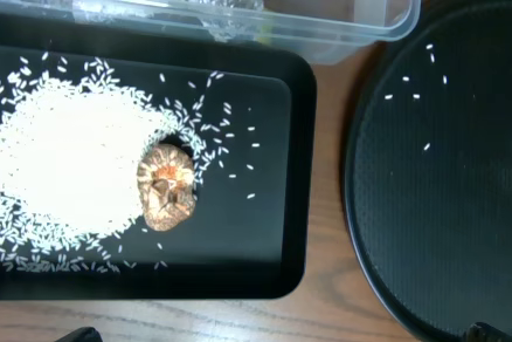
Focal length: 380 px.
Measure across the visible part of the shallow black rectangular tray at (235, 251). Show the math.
Actual size ~ 19.5 cm
Opposite edges: (111, 28), (111, 298)
Apparent size = 298 - 28 = 270 px
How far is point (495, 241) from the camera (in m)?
0.377
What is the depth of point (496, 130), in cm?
36.5
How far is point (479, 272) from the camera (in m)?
0.376
